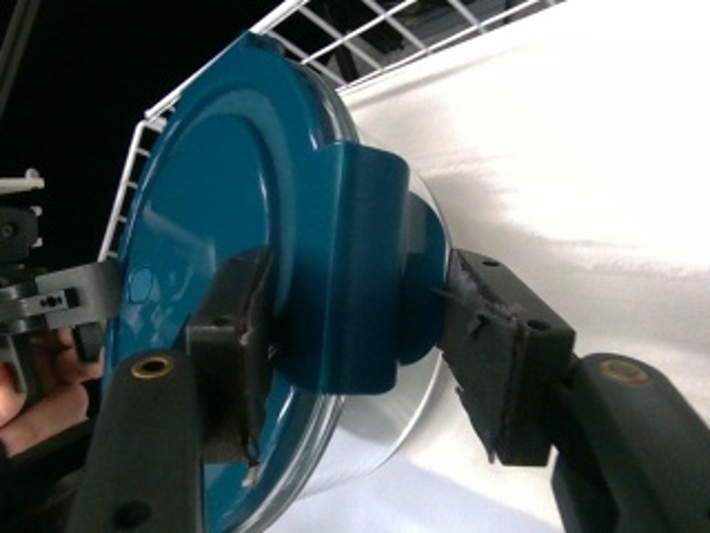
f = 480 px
1. What's the depth of the spot at x=538, y=145 in this frame?
It's 0.374 meters away.
2. Distance from camera to the spot at x=229, y=425: does it exceed 0.1 meters?
No.
3. I need to know which of the spot at x=609, y=283 and the spot at x=12, y=214 is farther from the camera.
The spot at x=609, y=283, I'd say.
4. Of the spot at x=109, y=174 and the spot at x=569, y=194, which one is farther from the camera?
My answer is the spot at x=109, y=174.
